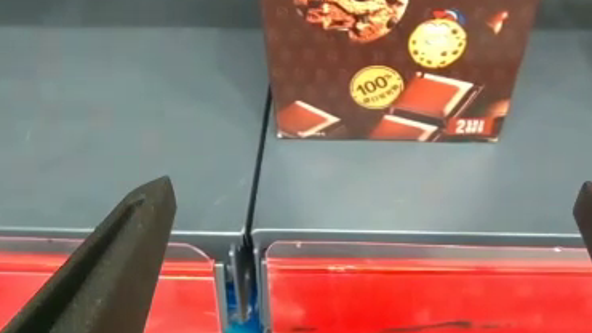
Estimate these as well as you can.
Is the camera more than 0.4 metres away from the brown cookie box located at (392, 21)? no
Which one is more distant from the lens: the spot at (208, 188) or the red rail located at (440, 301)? The spot at (208, 188) is further away.
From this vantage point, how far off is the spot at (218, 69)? The depth is 0.249 metres.
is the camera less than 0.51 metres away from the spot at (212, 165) yes
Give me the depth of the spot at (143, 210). The camera is 0.109 metres from the spot at (143, 210).
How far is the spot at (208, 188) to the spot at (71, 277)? I'd say 0.111 metres.
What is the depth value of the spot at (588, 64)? 0.229 metres, roughly.
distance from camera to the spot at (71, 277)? 0.089 metres from the camera.
